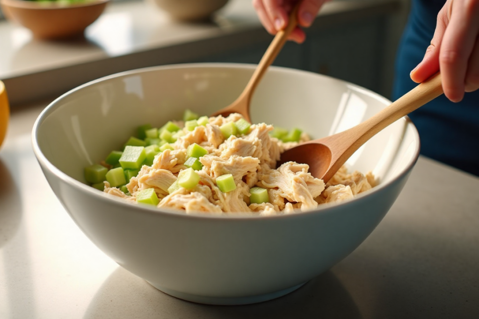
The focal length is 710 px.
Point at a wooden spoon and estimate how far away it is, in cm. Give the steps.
Pixel: (358, 134)
Edge pixels: (278, 164), (440, 84)
Apparent size = √((440 − 278)² + (164 − 84)²) = 181 px
Actual size ≈ 13.6 cm
Distance = focal length × actual size / apparent size = 710 × 13.6 / 181 = 53.3 cm
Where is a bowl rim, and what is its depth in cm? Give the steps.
Pixel: (206, 215)
Edge pixels: (34, 140), (416, 160)
Apparent size = √((416 − 34)² + (160 − 140)²) = 383 px
Actual size ≈ 23.7 cm
Distance = focal length × actual size / apparent size = 710 × 23.7 / 383 = 43.9 cm
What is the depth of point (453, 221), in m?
0.597
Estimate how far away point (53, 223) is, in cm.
58.4
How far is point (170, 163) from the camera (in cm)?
53.8
